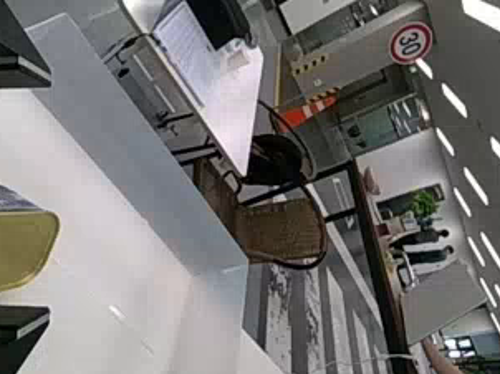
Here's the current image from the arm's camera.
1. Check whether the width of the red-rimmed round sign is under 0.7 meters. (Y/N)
Y
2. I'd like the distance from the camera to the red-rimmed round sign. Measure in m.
3.98 meters
